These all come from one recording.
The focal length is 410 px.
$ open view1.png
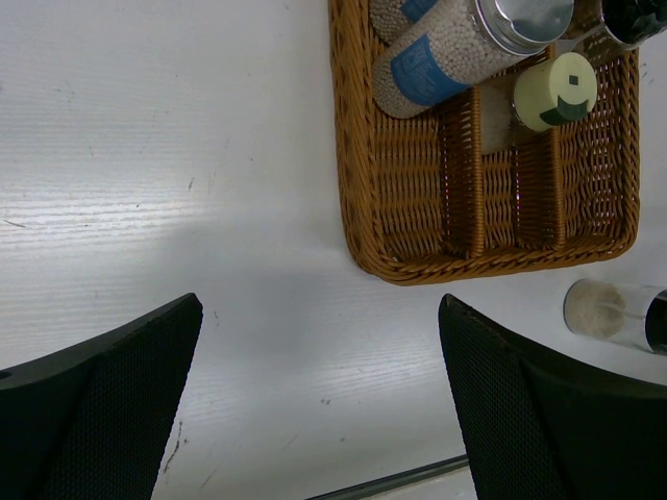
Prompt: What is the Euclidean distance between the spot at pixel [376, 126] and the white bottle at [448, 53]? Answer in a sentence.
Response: I get 10.4 centimetres.

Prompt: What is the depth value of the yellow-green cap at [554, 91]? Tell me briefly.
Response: Somewhere near 27.8 centimetres.

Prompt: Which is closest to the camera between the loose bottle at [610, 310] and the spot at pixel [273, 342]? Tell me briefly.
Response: The spot at pixel [273, 342], by the look of it.

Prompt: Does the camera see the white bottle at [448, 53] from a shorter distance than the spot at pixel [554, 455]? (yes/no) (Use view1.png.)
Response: no

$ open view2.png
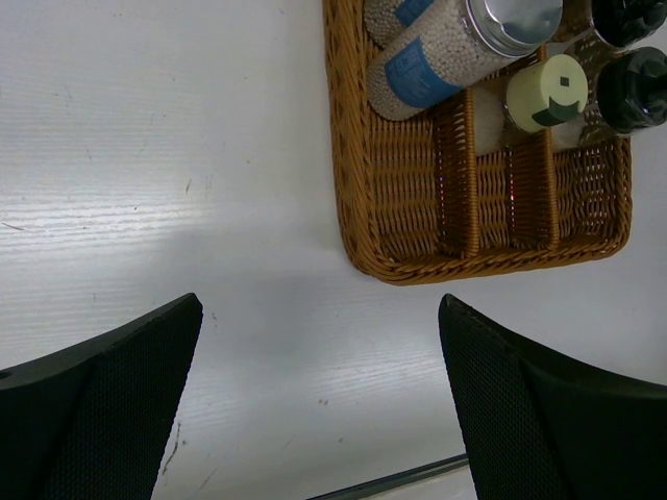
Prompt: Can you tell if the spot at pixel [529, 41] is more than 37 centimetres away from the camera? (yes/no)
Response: no

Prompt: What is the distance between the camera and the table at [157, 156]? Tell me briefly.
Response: Depth: 30.0 centimetres.

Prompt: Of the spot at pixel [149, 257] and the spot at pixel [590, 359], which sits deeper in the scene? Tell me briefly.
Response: Looks like the spot at pixel [590, 359].

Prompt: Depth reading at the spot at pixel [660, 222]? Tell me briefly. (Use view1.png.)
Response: Roughly 49.8 centimetres.

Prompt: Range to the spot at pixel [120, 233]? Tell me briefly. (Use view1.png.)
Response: Estimated at 29.0 centimetres.

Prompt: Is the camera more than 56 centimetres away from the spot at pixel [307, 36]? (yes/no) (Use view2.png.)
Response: no

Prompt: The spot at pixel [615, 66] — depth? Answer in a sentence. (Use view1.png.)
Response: Its depth is about 38.8 centimetres.

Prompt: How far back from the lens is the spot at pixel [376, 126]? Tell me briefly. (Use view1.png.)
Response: Close to 35.0 centimetres.

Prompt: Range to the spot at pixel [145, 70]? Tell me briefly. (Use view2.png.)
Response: Roughly 29.5 centimetres from the viewpoint.

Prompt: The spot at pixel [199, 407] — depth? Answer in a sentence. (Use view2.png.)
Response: The depth is 31.7 centimetres.

